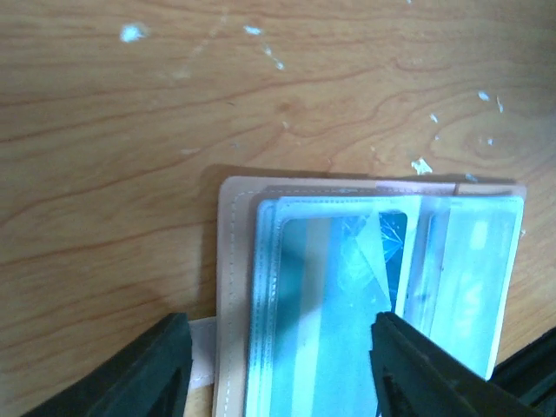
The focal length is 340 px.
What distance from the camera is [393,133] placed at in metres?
0.125

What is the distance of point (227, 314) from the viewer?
0.104 m

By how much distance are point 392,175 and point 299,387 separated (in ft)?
0.269

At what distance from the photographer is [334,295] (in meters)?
0.113

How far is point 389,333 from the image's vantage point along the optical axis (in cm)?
8.2

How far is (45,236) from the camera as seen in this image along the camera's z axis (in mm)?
79

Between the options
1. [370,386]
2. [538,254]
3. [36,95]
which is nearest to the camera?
[36,95]

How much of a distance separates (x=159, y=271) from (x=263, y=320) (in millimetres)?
34

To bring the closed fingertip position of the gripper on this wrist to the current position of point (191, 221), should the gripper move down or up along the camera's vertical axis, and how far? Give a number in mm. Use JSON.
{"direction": "up", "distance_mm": 31}

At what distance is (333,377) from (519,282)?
0.139 meters

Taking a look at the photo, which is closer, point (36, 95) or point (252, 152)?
point (36, 95)

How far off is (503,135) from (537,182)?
4.5 centimetres

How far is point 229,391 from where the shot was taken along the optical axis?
10.5 centimetres

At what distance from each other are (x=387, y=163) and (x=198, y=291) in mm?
81

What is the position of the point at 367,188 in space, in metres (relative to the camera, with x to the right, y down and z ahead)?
(0.033, -0.007, 0.122)

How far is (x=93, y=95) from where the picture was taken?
79 mm

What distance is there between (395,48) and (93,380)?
128 mm

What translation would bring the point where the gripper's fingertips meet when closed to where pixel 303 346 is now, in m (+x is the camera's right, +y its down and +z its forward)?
(0.008, 0.010, 0.016)

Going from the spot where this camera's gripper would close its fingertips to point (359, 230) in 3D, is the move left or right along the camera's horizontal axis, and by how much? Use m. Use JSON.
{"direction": "right", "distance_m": 0.027}

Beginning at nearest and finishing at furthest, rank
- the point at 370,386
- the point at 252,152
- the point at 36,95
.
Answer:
1. the point at 36,95
2. the point at 252,152
3. the point at 370,386

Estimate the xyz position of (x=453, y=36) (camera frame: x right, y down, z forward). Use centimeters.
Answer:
(6.9, -6.7, 13.1)

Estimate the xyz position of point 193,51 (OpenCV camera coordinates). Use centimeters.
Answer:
(-2.1, -4.1, 8.7)

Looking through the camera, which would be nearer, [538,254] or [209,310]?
[209,310]

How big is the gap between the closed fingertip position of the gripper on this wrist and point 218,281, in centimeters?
2.4

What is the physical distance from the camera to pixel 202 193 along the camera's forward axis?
3.74 inches

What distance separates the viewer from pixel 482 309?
6.09 inches
